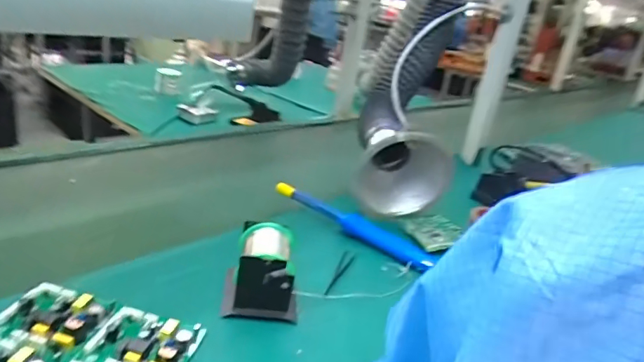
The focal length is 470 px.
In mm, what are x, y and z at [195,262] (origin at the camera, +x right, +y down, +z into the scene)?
(-173, 111, 645)

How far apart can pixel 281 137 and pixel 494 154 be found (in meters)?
0.579

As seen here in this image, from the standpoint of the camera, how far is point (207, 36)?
72.2cm

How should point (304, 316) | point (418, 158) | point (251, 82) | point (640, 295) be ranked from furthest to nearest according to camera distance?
point (251, 82)
point (418, 158)
point (304, 316)
point (640, 295)

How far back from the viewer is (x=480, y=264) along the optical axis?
0.243m

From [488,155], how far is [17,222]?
106.9cm

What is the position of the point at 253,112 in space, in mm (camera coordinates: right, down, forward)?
(-210, -210, 1448)

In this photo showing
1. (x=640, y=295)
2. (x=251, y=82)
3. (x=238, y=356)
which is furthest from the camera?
(x=251, y=82)

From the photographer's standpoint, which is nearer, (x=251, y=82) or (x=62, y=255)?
(x=62, y=255)

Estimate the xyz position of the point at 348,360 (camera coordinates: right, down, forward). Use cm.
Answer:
(3.1, 21.0, 55.4)

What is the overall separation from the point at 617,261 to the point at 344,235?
0.600 meters

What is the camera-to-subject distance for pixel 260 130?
1.313 metres

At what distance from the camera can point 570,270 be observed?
0.605 feet

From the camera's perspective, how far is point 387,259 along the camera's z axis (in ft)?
2.373

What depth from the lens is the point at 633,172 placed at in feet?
0.699

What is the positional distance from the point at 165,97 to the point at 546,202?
1434mm

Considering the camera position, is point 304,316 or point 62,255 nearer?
point 304,316

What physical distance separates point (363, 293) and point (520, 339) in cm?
45.5

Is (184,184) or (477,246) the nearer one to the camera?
(477,246)

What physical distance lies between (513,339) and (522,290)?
0.021 metres

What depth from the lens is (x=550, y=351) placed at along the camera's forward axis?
0.605 feet

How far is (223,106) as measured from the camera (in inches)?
63.60

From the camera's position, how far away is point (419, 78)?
1.061 meters
